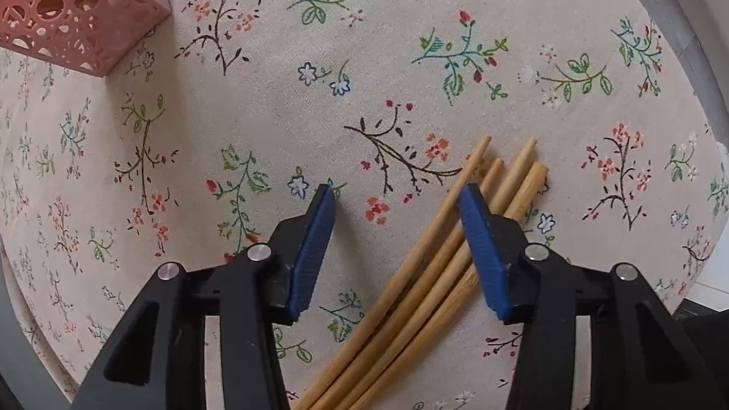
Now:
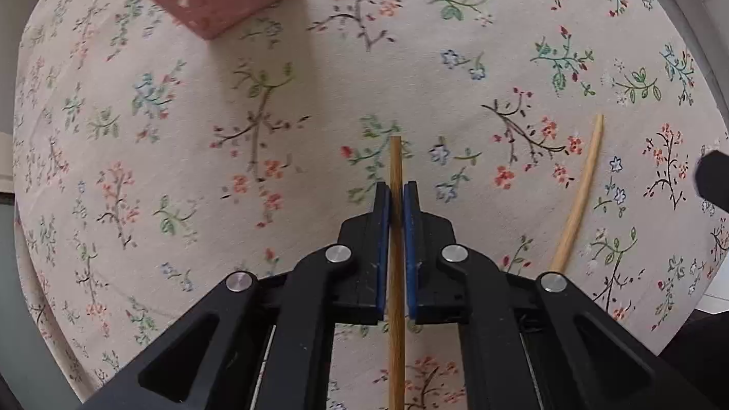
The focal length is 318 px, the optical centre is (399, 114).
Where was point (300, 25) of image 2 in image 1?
[169, 53]
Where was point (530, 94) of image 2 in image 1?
[410, 107]
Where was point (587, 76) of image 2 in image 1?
[497, 73]
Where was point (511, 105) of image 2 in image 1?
[383, 123]
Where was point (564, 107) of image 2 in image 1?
[460, 118]
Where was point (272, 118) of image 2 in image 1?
[152, 153]
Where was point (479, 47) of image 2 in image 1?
[343, 54]
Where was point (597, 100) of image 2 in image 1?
[511, 103]
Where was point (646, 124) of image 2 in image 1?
[589, 128]
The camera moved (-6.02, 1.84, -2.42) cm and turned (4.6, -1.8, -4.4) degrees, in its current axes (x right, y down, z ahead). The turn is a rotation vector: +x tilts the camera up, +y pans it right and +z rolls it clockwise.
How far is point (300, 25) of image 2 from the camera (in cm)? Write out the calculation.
Same point in image 1: (169, 53)
Lens distortion: too large to triangulate
Depth ≈ 16.2 cm
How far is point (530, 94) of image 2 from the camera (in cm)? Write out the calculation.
Same point in image 1: (410, 107)
Lens distortion: too large to triangulate
Depth ≈ 15.7 cm
